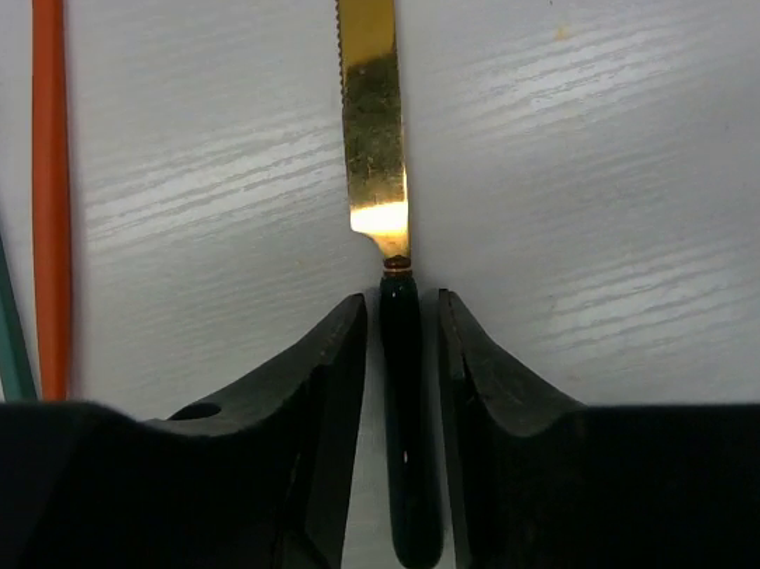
Does the slim teal utensil seen at (14,366) lie left or right of the jaws? Answer in a sentence.
Answer:
The lateral correction needed for the slim teal utensil seen at (14,366) is to the left.
Would you say the orange utensil seen at (58,282) is less than 15 cm from the gripper's fingertips? (Y/N)
Answer:
Y
Sideways adjustment for the knife seen at (366,14), in cm? Answer in a sentence.
Answer:
Measured left/right from the fingertips, the knife seen at (366,14) sits 0.8 cm left.
Is the knife seen at (366,14) still farther away than 2.3 cm along the line the tool tip is pointing? (Y/N)
Answer:
Y
